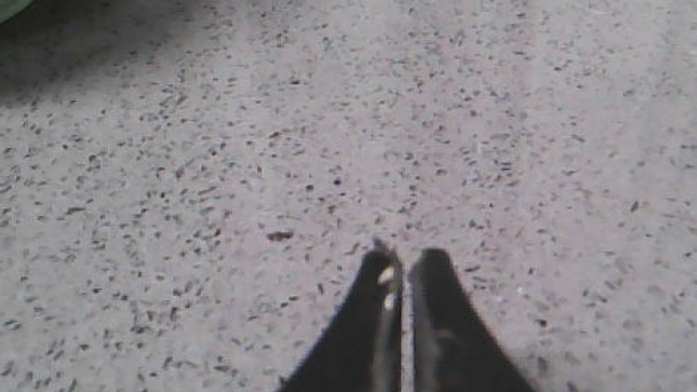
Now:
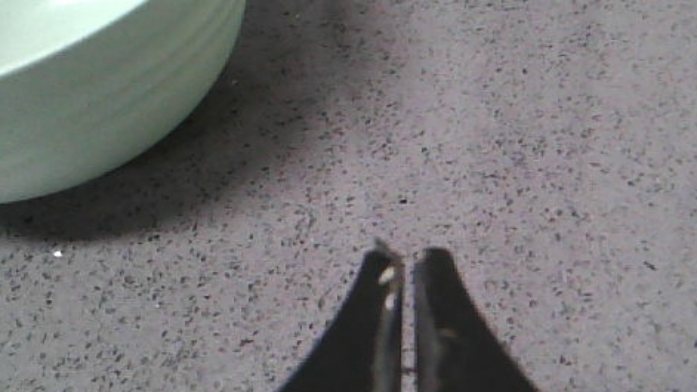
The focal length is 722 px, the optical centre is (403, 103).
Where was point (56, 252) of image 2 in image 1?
out of view
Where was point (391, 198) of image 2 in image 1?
[281, 80]
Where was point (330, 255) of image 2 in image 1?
[200, 128]
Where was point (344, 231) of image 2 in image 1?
[219, 107]
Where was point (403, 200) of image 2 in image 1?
[295, 81]
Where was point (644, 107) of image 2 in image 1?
[573, 7]
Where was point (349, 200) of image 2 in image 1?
[231, 80]
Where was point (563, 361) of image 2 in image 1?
[473, 226]
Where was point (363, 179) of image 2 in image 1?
[250, 63]
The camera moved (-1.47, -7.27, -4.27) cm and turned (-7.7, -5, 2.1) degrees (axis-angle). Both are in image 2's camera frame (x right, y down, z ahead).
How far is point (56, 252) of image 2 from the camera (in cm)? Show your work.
In image 1: out of view, so can't triangulate
Estimated depth ≈ 26.9 cm
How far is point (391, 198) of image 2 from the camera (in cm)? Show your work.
In image 1: (281, 80)
Lens distortion: small
With the camera's turn undone = (281, 80) rotated by (7.7, 5, -2.1) degrees = (341, -14)
Disparity in y = -14 - 198 = -212 px
Pixels from centre = -14 - 103 = -117 px
Depth = (focal length · move down - pixels from centre · move ahead) / disparity = (722 · (-7.27) - (-117) · (-4.27)) / (-212) = (-5248.94 - 499.59) / (-212) = -5748.53 / (-212) = 27.1 cm
